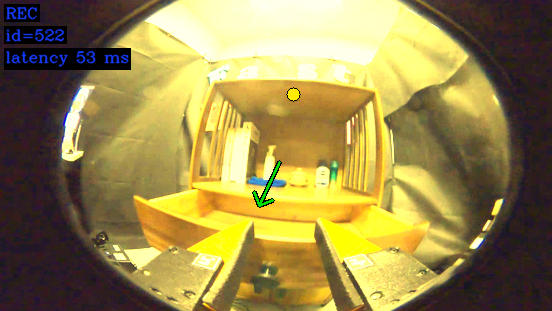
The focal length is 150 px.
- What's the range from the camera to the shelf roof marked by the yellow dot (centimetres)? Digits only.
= 47.3
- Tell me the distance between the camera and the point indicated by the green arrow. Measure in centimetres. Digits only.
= 47.0
